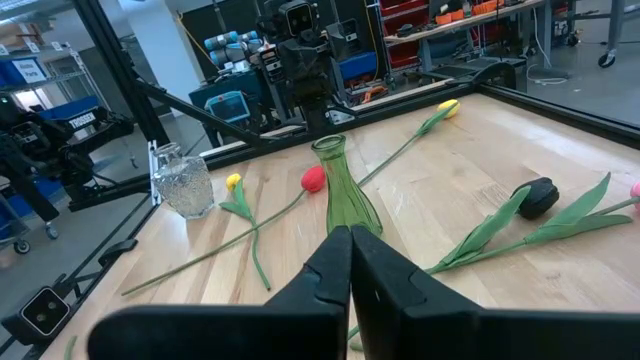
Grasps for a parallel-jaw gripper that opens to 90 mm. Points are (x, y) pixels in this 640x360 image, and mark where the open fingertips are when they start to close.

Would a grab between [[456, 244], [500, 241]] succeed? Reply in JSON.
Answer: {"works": false, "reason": "finger_hits_object"}

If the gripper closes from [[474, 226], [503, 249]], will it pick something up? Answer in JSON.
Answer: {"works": true}

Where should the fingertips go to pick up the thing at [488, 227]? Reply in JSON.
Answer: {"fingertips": [[449, 231], [536, 241]]}

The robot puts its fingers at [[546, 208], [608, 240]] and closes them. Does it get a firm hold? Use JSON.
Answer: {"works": false, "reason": "blocked"}

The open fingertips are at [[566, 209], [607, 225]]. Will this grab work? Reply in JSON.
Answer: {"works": true}

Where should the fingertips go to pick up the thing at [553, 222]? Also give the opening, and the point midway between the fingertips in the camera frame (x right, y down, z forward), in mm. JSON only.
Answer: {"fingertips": [[560, 209], [606, 230]], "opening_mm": 42, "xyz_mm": [241, 35, 296]}

